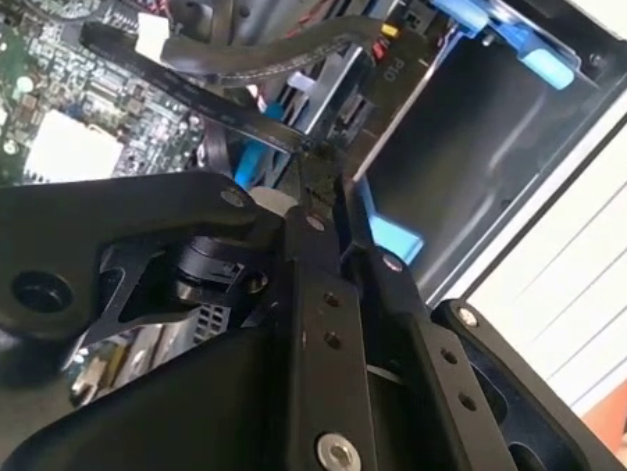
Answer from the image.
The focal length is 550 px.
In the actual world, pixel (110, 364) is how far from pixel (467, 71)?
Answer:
approximately 29.1 cm
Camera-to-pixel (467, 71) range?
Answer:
approximately 26.0 cm
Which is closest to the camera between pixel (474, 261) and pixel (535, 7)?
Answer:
pixel (535, 7)
